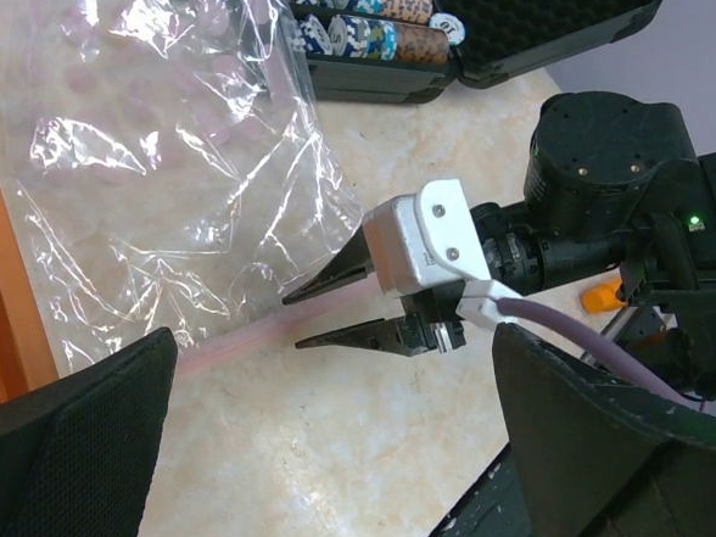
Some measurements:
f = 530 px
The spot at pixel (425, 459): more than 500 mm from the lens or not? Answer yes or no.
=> No.
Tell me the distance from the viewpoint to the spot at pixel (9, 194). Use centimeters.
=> About 32.8 cm.
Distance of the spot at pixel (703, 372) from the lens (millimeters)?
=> About 465 mm.
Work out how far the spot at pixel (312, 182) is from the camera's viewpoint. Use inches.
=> About 17.1 in.
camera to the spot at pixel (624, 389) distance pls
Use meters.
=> About 0.098 m.
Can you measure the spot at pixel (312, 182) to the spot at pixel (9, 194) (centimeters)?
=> About 21.7 cm.
